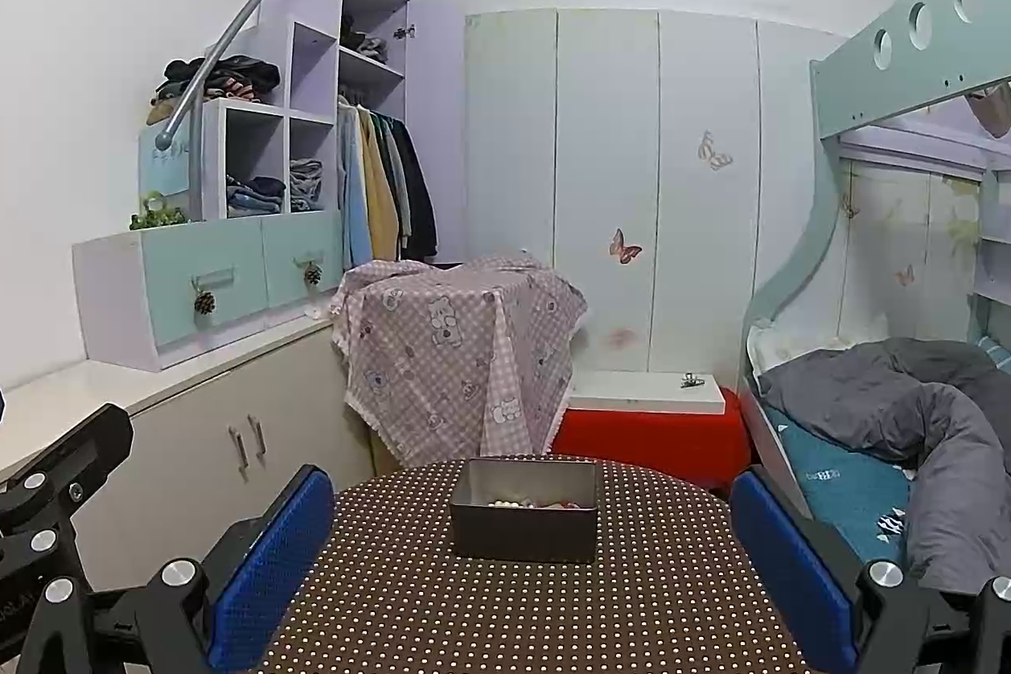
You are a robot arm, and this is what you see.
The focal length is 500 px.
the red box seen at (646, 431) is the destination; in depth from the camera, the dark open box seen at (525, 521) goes farther
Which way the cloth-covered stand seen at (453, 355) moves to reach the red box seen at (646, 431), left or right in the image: right.
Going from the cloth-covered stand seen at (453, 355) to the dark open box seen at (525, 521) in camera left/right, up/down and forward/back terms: 20 cm to the right, 12 cm down and 85 cm back.
